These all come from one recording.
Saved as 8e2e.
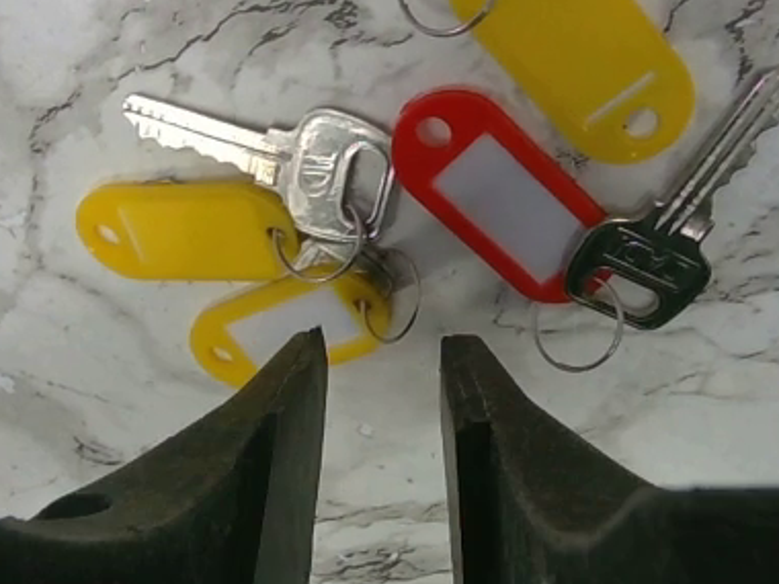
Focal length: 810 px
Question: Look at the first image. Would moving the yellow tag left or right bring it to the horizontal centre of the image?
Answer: right

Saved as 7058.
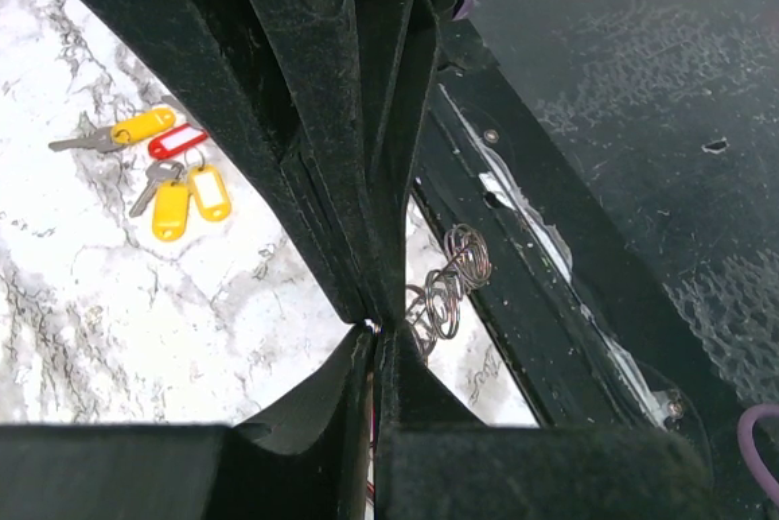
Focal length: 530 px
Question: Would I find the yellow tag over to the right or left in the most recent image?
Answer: left

